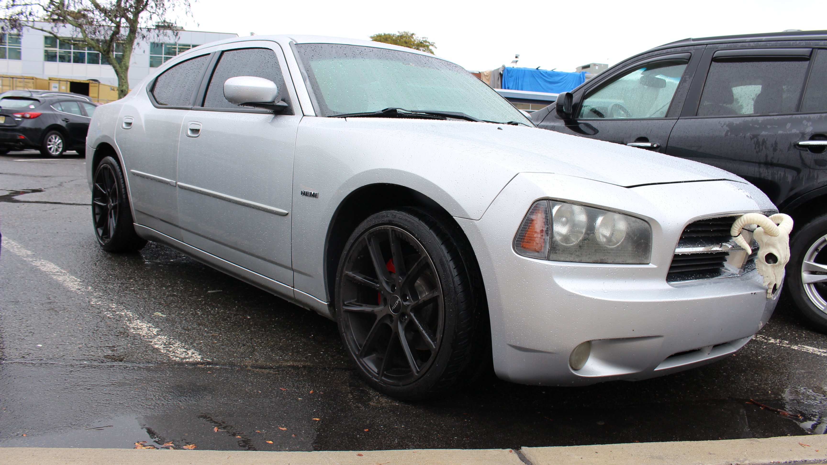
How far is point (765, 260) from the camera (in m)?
2.30
